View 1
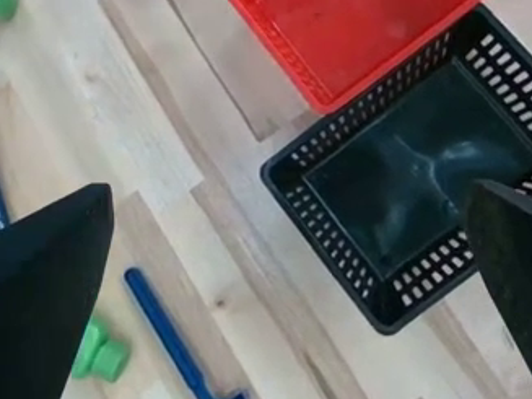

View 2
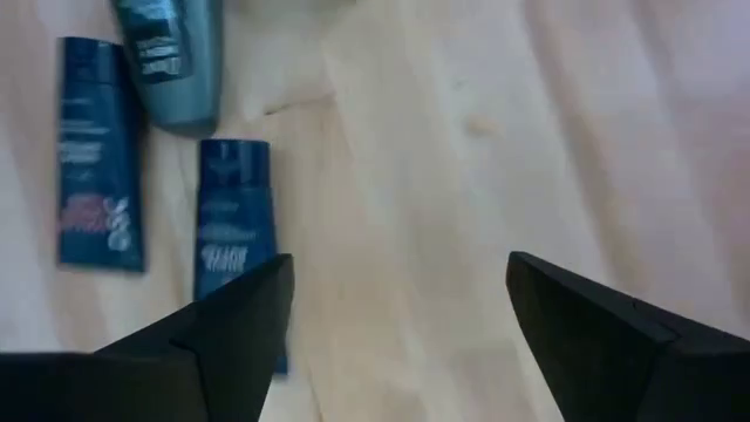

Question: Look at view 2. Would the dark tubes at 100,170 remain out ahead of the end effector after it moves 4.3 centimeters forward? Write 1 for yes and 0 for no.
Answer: 1

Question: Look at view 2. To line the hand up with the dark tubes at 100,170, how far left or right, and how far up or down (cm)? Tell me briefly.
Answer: About 12.6 centimeters left and 1.5 centimeters up.

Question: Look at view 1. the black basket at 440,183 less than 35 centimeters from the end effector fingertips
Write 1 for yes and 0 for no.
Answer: 1

